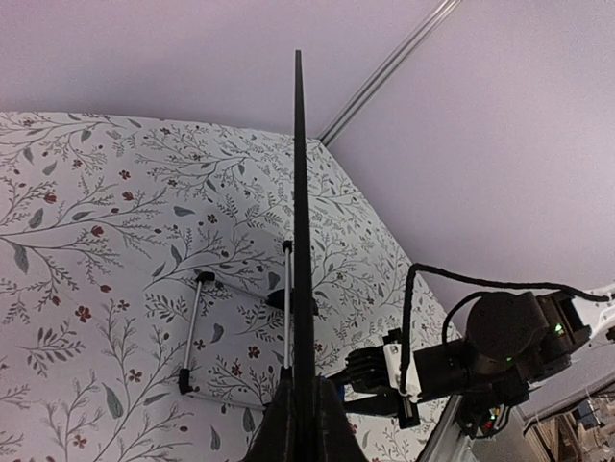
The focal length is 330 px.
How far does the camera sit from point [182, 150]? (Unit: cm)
around 51 centimetres
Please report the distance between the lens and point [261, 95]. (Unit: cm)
around 66 centimetres
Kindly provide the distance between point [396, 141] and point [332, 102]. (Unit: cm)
around 20 centimetres
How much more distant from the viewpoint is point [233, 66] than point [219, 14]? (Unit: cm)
around 11 centimetres
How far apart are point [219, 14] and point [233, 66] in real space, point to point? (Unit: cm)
around 12 centimetres
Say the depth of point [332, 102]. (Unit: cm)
around 84 centimetres
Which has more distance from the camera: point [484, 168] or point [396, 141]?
point [396, 141]
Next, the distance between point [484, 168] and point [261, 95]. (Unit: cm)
around 55 centimetres
